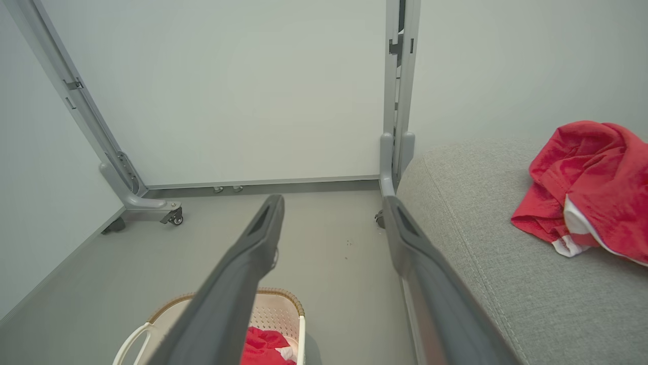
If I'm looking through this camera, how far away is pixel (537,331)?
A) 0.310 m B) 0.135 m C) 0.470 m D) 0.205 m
D
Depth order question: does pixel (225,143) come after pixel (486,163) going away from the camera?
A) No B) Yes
B
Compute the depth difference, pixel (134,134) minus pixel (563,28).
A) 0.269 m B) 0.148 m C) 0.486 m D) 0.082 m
A
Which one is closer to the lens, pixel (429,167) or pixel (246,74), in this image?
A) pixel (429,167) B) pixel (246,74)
A
